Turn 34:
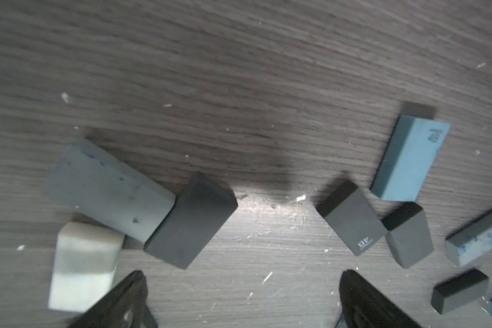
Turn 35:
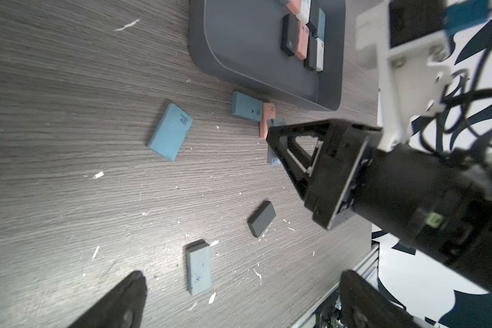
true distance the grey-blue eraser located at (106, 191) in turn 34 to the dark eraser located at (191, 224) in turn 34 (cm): 4
